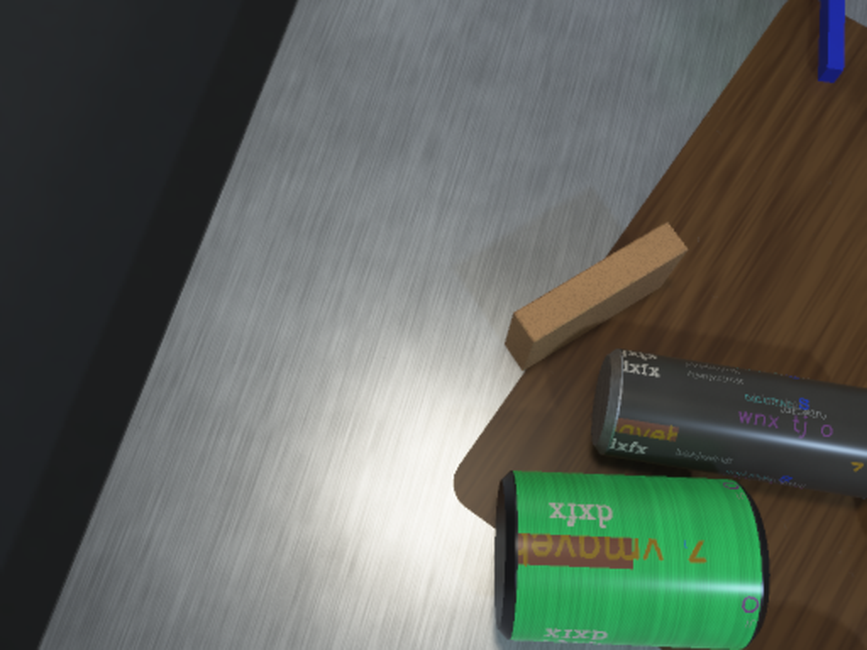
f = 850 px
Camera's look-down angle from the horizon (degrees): 72°
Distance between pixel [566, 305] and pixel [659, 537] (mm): 114 mm
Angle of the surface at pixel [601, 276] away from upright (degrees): 90°
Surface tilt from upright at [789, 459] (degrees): 45°
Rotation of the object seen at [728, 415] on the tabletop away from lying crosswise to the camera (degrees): 9°
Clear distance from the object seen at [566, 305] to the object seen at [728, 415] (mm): 19 mm
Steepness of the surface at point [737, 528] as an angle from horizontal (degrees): 19°
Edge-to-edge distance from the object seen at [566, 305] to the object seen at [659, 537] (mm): 58 mm
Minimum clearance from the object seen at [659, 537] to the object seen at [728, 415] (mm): 5 mm
